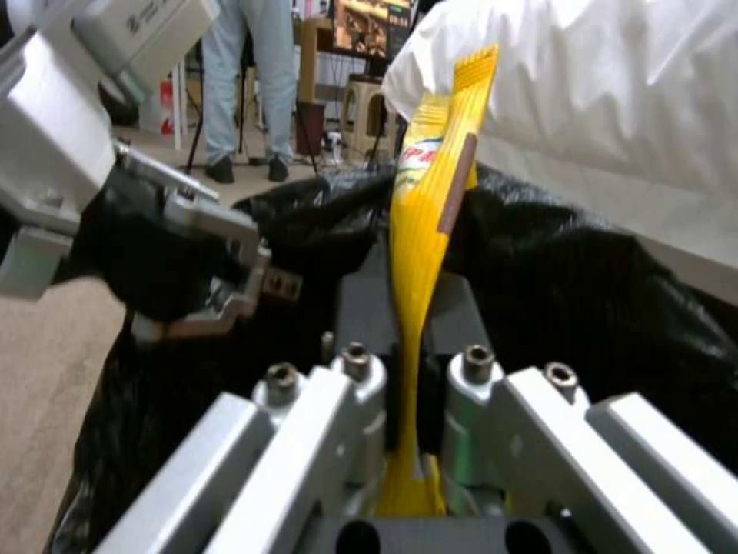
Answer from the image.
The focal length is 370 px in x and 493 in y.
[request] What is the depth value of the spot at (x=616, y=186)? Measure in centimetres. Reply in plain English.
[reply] Around 37.9 centimeters.
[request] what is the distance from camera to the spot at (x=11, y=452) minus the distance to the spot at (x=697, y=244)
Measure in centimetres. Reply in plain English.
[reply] It's 20.0 centimeters deeper.
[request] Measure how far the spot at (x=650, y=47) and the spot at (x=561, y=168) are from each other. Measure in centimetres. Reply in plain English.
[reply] The distance is about 11.9 centimeters.
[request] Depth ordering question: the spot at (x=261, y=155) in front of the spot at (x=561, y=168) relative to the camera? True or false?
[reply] False.
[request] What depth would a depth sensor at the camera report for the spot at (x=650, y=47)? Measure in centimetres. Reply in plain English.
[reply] Maybe 34.3 centimeters.
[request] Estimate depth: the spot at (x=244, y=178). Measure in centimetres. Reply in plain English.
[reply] The camera is 190.6 centimeters from the spot at (x=244, y=178).
